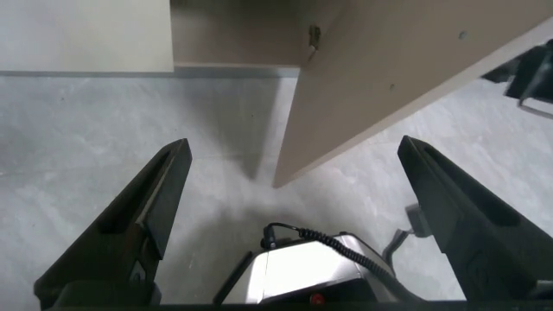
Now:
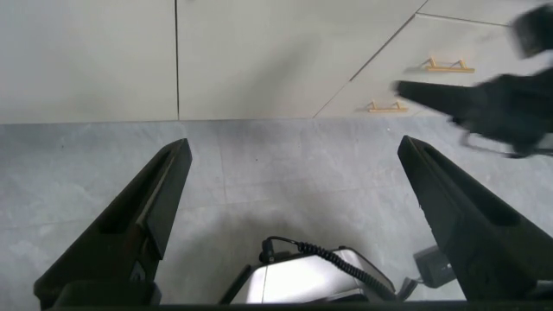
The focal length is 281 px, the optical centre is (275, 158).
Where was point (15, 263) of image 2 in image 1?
[23, 205]
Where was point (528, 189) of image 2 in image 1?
[519, 150]
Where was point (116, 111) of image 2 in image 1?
[113, 58]
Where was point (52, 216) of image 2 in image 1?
[55, 163]
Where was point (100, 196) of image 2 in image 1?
[101, 146]
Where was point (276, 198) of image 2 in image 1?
[271, 151]
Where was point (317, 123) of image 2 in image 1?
hidden
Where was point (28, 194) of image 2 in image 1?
[31, 142]
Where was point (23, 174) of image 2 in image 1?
[26, 123]
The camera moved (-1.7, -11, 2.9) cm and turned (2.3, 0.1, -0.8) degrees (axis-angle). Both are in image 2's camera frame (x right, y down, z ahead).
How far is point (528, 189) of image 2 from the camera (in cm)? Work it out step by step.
Same point in image 1: (519, 150)
Lens distortion: too large to triangulate
Depth: about 124.4 cm
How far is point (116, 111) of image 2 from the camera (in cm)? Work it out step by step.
Same point in image 1: (113, 58)
Lens distortion: small
With the camera's turn undone = (113, 58) rotated by (-2.3, -0.1, 0.8) degrees = (116, 68)
Disparity in y = 68 - 111 = -43 px
Pixels from centre = 68 - 158 = -90 px
Depth = (focal length * move down - pixels from centre * move ahead) / disparity = (281 * (-11) - (-90) * 2.9) / (-43) = (-3091 - (-261)) / (-43) = -2830 / (-43) = 65.8 cm
